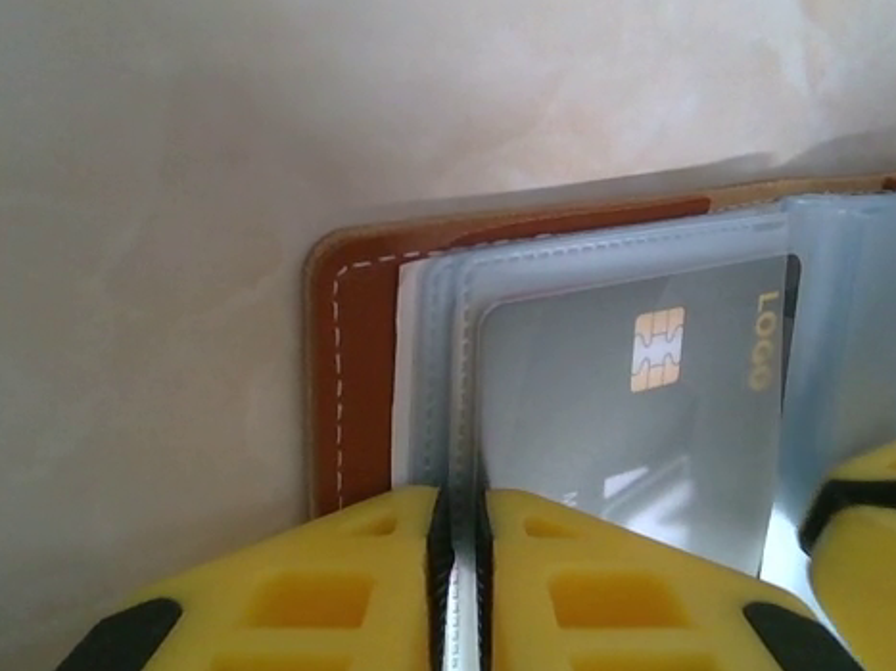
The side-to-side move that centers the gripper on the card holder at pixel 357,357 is 1.2 cm left.
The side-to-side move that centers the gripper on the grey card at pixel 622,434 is 2.2 cm right.
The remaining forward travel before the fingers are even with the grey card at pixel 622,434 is 1.4 cm.
